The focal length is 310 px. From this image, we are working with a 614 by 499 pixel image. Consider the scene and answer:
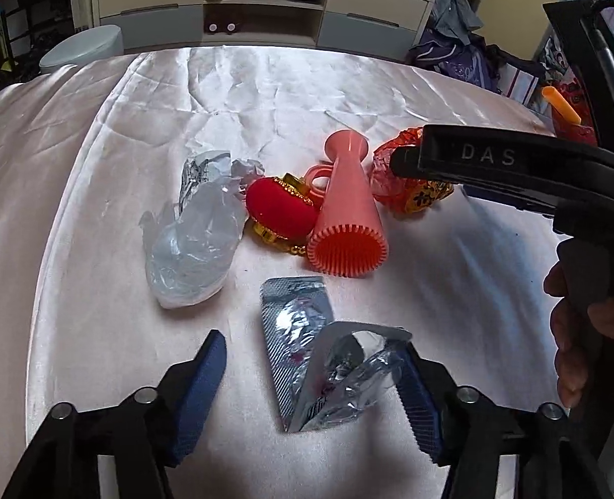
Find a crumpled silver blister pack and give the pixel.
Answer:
(308,350)

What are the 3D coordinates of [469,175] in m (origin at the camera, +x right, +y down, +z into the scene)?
(0.061, -0.028, 0.103)

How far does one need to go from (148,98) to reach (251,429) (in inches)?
9.98

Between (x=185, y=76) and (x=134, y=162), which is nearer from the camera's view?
(x=134, y=162)

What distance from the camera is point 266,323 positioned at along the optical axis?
0.119 m

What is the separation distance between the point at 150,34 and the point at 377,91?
48.96 inches

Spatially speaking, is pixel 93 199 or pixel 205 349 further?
pixel 93 199

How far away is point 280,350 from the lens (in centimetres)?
11.2

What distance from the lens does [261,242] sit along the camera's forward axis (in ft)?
0.514

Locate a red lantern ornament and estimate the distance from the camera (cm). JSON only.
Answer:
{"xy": [278, 214], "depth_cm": 13.9}

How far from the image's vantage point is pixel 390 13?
104.5 centimetres

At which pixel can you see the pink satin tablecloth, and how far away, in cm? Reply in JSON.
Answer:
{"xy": [71, 284], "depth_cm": 12.0}

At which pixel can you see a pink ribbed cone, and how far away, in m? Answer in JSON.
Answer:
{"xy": [348, 224], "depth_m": 0.128}

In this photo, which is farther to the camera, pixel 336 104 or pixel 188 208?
pixel 336 104

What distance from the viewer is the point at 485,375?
0.135 metres

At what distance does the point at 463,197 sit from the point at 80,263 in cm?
25.4

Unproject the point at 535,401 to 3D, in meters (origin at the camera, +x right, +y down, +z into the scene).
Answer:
(0.133, 0.088, 0.128)

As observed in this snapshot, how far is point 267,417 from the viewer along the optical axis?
0.110 meters

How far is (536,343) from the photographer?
15.1cm

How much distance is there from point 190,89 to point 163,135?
0.072 meters

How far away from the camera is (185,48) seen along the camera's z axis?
28.9 centimetres

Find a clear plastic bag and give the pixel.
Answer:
[192,244]
